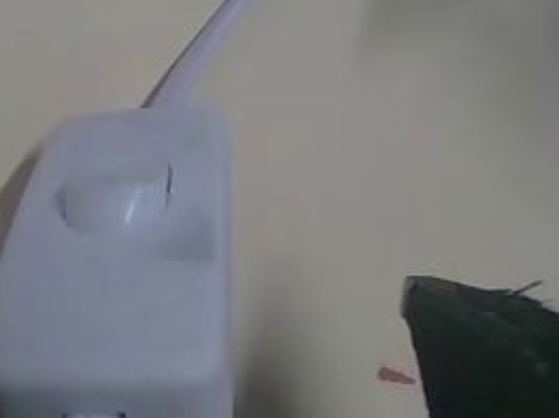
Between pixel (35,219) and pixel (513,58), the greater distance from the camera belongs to pixel (513,58).
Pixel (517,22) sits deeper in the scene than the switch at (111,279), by 6.1 inches.
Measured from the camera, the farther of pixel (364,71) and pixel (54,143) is pixel (364,71).
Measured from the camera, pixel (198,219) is 3.8 inches away.
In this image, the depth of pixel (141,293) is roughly 3.4 inches.
